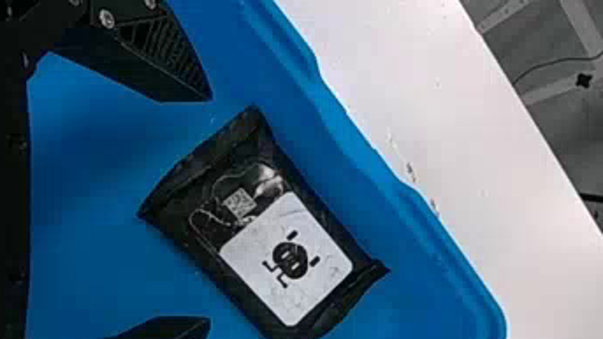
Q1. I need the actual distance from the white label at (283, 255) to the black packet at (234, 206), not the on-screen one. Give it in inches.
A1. about 1.6 inches

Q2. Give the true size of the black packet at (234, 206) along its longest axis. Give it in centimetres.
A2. about 13.8 centimetres

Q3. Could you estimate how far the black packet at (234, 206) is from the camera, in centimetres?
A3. about 22.1 centimetres

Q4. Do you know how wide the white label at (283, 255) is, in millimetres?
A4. about 65 millimetres

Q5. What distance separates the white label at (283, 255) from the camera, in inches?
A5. about 9.1 inches

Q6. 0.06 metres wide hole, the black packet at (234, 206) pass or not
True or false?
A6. false

